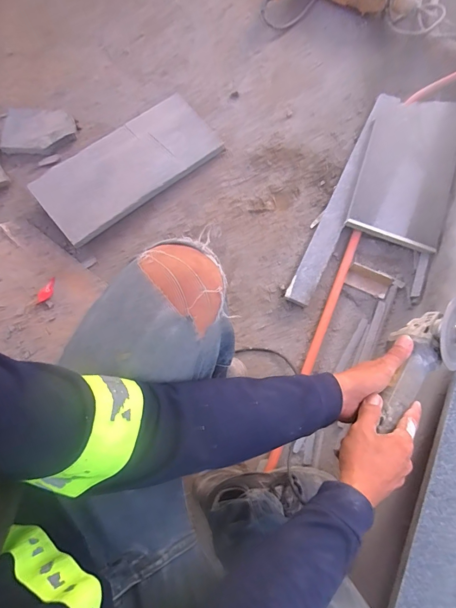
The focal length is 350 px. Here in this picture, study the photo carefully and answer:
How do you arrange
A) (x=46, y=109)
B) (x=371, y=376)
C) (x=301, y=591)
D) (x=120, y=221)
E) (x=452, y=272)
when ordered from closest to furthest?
(x=301, y=591)
(x=371, y=376)
(x=452, y=272)
(x=120, y=221)
(x=46, y=109)

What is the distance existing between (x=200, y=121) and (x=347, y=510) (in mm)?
954

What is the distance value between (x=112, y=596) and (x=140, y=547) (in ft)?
0.156

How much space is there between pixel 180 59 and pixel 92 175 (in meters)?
0.422

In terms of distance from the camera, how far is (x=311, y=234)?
885 mm

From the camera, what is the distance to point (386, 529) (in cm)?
56.1

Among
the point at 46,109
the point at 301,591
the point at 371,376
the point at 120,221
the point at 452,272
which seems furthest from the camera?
the point at 46,109

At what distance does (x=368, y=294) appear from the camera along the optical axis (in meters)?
0.834

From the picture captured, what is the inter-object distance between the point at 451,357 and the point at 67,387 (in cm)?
51.7

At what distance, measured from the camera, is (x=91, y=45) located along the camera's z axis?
42.35 inches

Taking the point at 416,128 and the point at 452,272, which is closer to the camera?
the point at 452,272

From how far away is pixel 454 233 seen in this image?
0.811m

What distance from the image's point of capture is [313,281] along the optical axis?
0.829 m

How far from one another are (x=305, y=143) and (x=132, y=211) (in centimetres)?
47.9

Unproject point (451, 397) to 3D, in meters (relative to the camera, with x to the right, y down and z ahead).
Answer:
(0.335, 0.142, 0.510)

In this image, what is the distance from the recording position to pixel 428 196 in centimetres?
97.0

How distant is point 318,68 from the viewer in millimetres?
1053

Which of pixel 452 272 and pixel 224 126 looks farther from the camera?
pixel 224 126

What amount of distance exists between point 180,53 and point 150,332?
3.313ft

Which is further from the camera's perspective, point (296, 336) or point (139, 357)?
point (296, 336)

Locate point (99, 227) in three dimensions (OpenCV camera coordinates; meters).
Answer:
(-0.296, -0.169, 0.860)

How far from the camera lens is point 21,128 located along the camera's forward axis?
37.95 inches

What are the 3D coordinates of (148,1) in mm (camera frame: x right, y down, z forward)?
(-219, -831, 1128)
